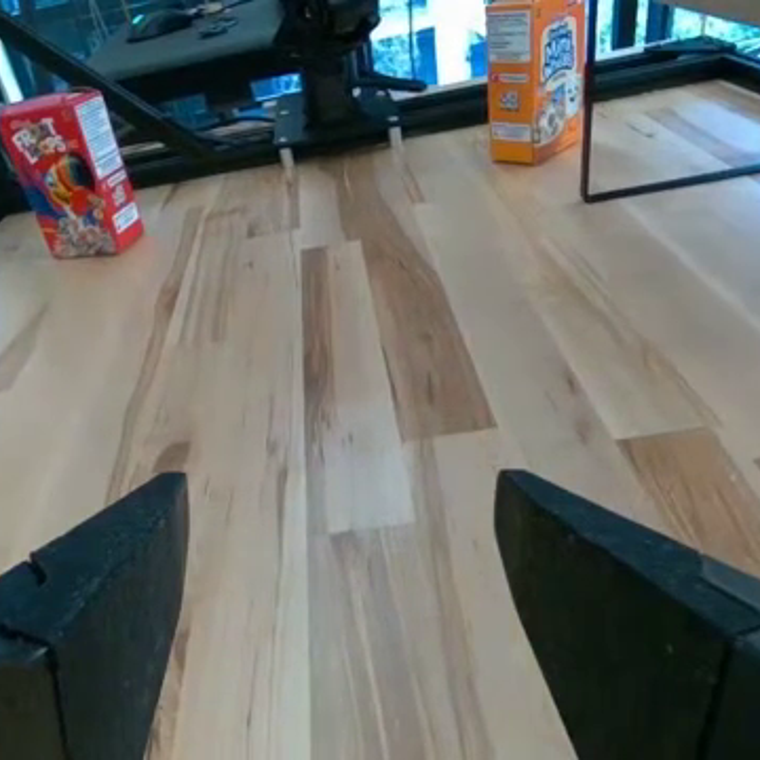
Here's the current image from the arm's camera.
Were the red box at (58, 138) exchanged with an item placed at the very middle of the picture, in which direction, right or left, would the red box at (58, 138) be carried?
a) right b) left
a) right

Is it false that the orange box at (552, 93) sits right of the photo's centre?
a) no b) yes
a) no

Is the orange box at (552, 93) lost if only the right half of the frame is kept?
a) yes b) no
b) no

